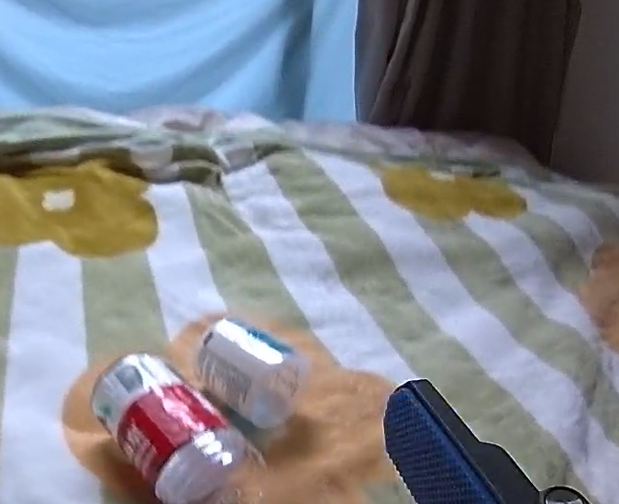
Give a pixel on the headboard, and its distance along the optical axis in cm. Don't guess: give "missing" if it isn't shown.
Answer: missing
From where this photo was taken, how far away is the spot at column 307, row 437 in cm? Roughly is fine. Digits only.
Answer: 45
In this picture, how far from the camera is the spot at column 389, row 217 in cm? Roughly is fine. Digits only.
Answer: 82
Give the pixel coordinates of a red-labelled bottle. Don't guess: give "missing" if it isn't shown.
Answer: column 176, row 438
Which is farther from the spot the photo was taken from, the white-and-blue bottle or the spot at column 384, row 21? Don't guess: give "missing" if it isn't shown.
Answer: spot at column 384, row 21
